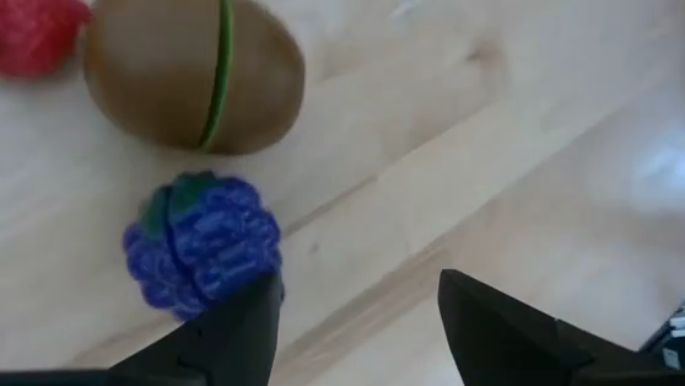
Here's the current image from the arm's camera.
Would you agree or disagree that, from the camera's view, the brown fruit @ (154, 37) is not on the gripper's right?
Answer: Agree.
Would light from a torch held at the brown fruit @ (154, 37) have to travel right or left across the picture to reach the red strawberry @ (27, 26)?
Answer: Left.
